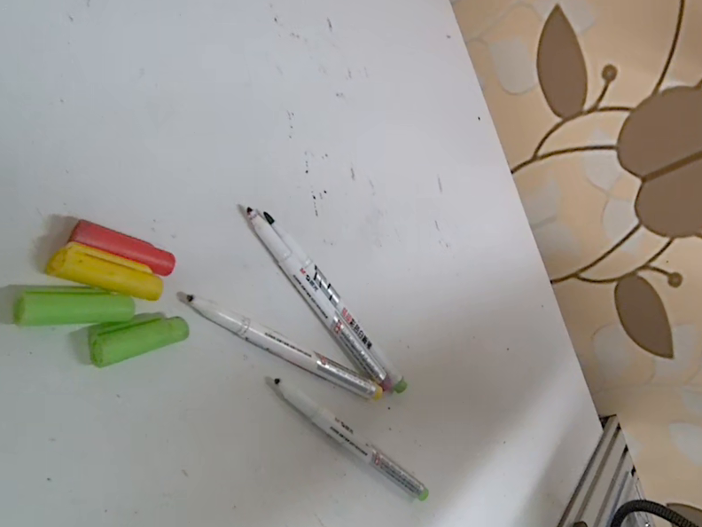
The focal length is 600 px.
1. In this picture, how far from the camera is point x=129, y=128? Answer in cm. Tell me briefly.
Close to 33 cm.
2. In this picture, how far from the camera is point x=549, y=17? Answer in cm. Tell me briefly.
Close to 68 cm.
3. In this picture, how far from the camera is point x=366, y=270? Answer in cm. Tell me briefly.
Close to 42 cm.
